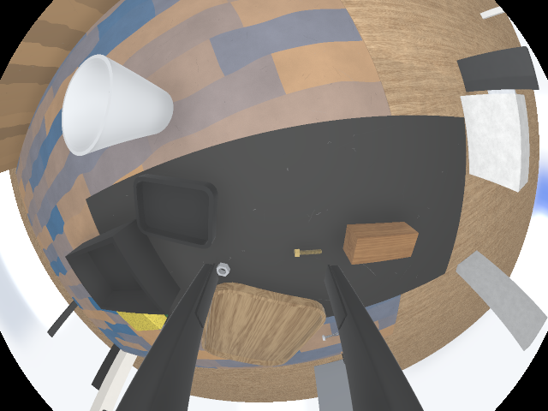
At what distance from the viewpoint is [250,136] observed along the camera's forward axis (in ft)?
0.598

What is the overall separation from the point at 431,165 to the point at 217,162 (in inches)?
10.81

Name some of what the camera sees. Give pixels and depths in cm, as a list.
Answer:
- nut (223, 271): 23.7 cm
- sponge (144, 320): 24.6 cm
- cup (123, 110): 9.0 cm
- bin (116, 276): 25.7 cm
- block (378, 241): 18.5 cm
- tray (259, 324): 27.9 cm

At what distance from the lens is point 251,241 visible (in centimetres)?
22.3

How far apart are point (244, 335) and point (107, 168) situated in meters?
0.365

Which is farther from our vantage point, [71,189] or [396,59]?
[396,59]

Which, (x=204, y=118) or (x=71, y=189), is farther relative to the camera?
(x=71, y=189)

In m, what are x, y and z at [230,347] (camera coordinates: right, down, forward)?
(-0.092, 0.303, 0.314)

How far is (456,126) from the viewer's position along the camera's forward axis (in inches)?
6.43

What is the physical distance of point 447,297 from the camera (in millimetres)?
1294

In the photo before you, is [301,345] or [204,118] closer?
[204,118]

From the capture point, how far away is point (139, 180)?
0.594 feet

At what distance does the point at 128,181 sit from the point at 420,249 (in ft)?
1.461

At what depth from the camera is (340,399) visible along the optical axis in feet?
3.603

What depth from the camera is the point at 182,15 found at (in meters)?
0.125

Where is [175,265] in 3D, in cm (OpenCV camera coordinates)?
(-14.5, 8.7, 24.0)

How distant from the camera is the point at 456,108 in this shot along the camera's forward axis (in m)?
0.692

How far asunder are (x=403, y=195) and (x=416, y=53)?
117.7 centimetres
